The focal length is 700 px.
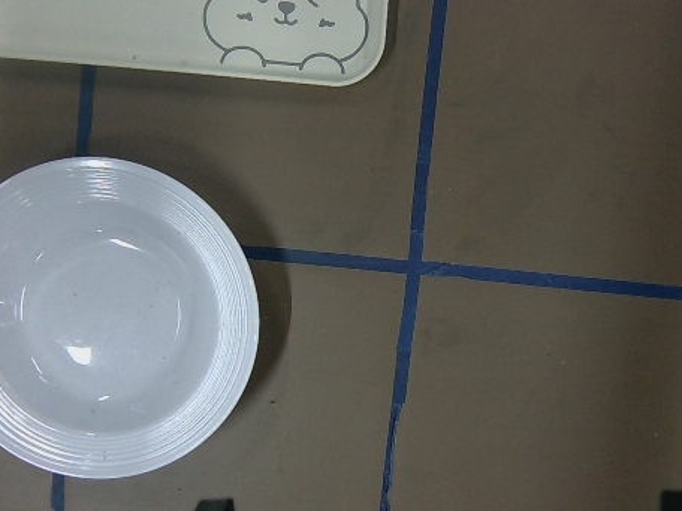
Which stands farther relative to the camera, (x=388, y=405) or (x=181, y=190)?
(x=388, y=405)

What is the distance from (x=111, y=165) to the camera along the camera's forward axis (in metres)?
0.48

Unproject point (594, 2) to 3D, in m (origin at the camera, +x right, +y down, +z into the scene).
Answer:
(0.181, -0.182, 0.487)

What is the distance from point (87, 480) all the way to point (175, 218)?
0.703 ft

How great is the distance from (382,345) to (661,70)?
0.936ft

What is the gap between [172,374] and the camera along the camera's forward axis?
20.26 inches

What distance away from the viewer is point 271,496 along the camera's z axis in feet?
1.73

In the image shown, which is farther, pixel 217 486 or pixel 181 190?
pixel 217 486

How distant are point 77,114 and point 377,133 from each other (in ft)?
0.71

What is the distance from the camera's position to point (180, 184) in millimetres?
481

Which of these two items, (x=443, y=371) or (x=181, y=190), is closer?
(x=181, y=190)

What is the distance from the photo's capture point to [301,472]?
0.53 m

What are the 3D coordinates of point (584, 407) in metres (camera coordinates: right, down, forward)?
(0.182, 0.114, 0.509)

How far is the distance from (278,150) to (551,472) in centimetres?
31.5

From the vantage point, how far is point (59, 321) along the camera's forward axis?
0.52 m

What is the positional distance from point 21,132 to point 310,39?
0.716 ft

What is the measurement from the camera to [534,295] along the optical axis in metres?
0.51

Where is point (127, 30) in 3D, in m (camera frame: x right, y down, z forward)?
(-0.150, -0.159, 0.505)

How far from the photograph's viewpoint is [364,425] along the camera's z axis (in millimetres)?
520

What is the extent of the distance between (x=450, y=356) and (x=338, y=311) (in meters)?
0.09

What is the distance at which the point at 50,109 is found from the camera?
20.31 inches
